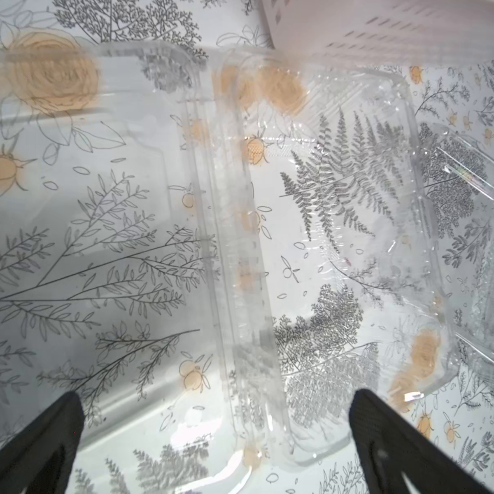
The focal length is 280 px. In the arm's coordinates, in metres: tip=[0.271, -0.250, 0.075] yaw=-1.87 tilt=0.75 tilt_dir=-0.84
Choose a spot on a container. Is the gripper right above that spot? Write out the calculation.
Container: pixel (322, 120)
Going straight down, the gripper lands at: (166, 364)
Offset right in the picture ≈ 0.116 m
Offset up in the picture ≈ 0.156 m
Picture right, in the arm's axes = (cos(yaw), sin(yaw)) = (cos(-1.87), sin(-1.87)) = (-0.295, -0.956)
Picture up, in the arm's axes = (-sin(yaw), cos(yaw)) = (0.956, -0.295)
Move = offset right * picture right + offset up * picture up = 0.116 * (-0.295, -0.956) + 0.156 * (0.956, -0.295) = (0.115, -0.157) m
New position = tip + move = (0.271, -0.250) + (0.115, -0.157) = (0.386, -0.407) m
Distance to move = sqrt(0.115^2 + (-0.157)^2) = 0.195 m
Lined up (within 0.02 m)? 0.195 >= 0.02, so no
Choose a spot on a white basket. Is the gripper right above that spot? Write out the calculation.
White basket: pixel (375, 31)
Going straight down, the gripper lands at: (166, 364)
Offset right in the picture ≈ 0.102 m
Offset up in the picture ≈ 0.176 m
Picture right, in the arm's axes = (cos(yaw), sin(yaw)) = (cos(-1.87), sin(-1.87)) = (-0.295, -0.956)
Picture up, in the arm's axes = (-sin(yaw), cos(yaw)) = (0.956, -0.295)
Move = offset right * picture right + offset up * picture up = 0.102 * (-0.295, -0.956) + 0.176 * (0.956, -0.295) = (0.138, -0.149) m
New position = tip + move = (0.271, -0.250) + (0.138, -0.149) = (0.409, -0.399) m
Distance to move = sqrt(0.138^2 + (-0.149)^2) = 0.203 m
Lined up (within 0.02 m)? 0.203 >= 0.02, so no
